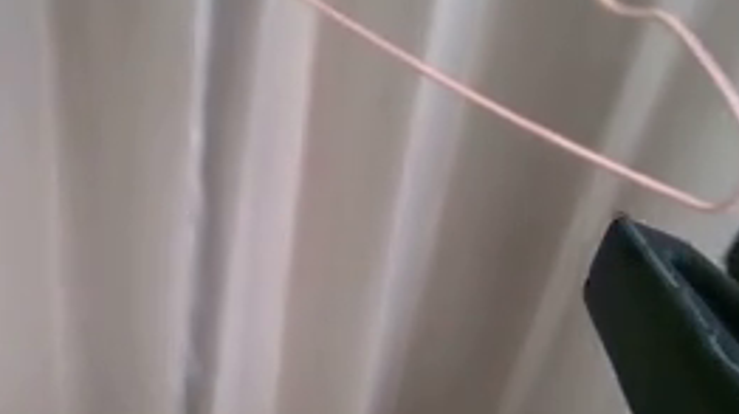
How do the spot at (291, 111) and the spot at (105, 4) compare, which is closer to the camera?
the spot at (105, 4)

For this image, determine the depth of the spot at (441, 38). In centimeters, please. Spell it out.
eighty-six centimetres

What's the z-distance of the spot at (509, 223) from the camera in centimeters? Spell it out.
one hundred five centimetres

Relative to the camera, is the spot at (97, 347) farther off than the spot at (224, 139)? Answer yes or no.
yes

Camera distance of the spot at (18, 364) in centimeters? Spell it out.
ninety-six centimetres

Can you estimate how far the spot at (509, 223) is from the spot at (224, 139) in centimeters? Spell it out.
thirty-five centimetres

